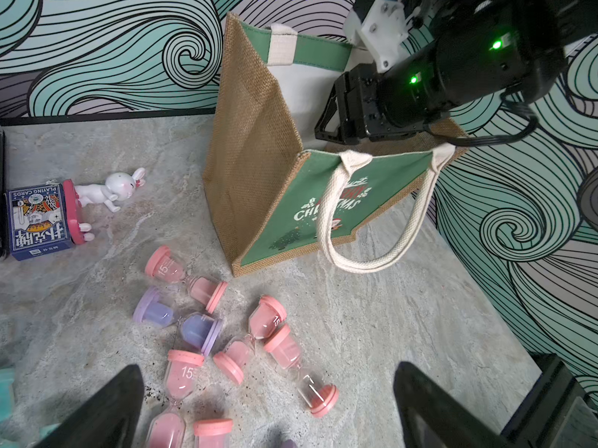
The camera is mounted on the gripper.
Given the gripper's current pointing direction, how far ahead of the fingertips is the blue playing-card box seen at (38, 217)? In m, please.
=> 0.231
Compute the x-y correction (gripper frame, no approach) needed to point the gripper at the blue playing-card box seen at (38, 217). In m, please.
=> left 0.293 and down 0.045
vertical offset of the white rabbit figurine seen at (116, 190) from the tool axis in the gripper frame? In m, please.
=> down 0.027
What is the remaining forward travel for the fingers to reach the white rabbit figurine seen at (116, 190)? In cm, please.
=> 27.9
